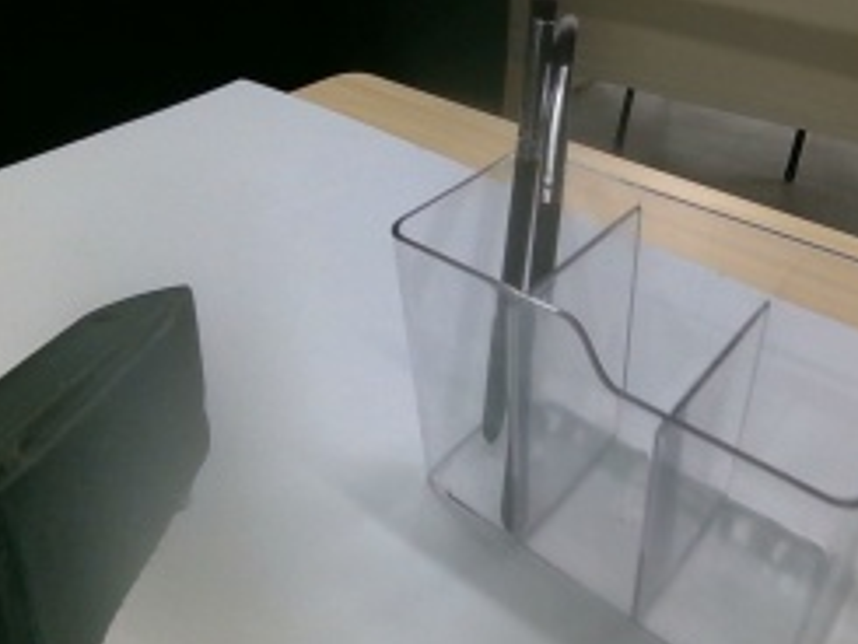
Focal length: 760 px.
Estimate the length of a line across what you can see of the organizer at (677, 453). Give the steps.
True size ~ 11.3 cm
Edges: (563, 573), (693, 203)
Size in pixels = sqrt((693 - 563)**2 + (573 - 203)**2) = 392 px
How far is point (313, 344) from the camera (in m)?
0.317
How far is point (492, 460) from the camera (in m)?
0.221
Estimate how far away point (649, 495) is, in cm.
17.9
